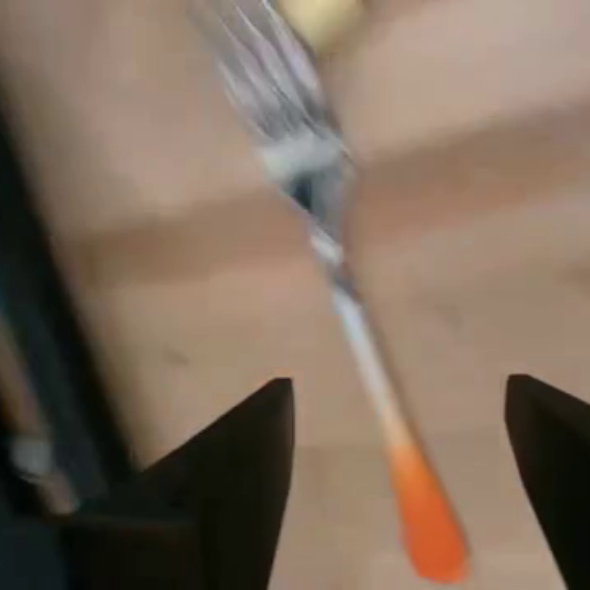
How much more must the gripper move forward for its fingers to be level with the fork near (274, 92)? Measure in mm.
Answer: Around 89 millimetres.
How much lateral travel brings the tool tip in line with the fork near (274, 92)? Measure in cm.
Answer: Left by 3.4 centimetres.
